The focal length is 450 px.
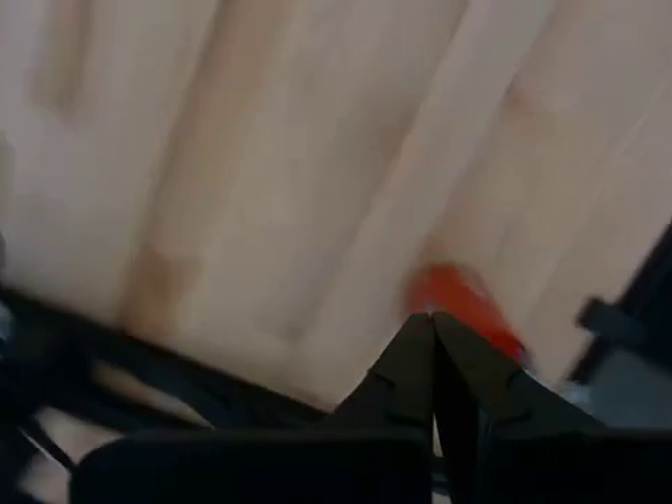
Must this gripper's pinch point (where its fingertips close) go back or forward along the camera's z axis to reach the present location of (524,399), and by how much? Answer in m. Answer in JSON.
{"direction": "back", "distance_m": 0.046}

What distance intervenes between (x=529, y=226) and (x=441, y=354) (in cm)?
25.9

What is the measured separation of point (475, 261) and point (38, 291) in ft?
1.055

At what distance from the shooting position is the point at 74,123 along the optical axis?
316mm

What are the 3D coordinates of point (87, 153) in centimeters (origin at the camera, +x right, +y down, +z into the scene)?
(-16.5, -6.6, 32.1)

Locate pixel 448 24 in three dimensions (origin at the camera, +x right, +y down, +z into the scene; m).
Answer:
(0.071, -0.142, 0.278)

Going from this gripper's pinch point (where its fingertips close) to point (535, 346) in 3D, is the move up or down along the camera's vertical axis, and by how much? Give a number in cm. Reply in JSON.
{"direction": "down", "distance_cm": 5.3}

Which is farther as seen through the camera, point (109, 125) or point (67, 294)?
point (67, 294)

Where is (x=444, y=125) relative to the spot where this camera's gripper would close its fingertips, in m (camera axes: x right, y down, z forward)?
(0.051, -0.104, 0.188)

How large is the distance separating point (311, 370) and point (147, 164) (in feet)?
0.623

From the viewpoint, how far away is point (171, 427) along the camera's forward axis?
354 mm

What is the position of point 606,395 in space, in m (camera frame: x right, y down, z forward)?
(0.218, 0.116, 0.342)

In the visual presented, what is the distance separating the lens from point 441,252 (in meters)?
0.322

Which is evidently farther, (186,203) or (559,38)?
(186,203)

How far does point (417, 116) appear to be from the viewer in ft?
0.971

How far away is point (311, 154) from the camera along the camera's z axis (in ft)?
1.014

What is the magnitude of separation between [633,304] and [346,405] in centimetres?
33.8

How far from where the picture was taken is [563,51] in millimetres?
276

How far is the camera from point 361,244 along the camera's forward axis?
325 millimetres

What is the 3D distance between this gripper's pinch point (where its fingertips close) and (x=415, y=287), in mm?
223

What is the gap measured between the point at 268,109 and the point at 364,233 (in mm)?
104

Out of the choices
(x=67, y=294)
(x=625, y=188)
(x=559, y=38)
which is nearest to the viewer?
(x=559, y=38)

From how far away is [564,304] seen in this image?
1.068 ft

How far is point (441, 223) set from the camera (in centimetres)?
31.5

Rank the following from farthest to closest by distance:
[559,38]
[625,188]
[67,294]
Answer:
[67,294] → [625,188] → [559,38]
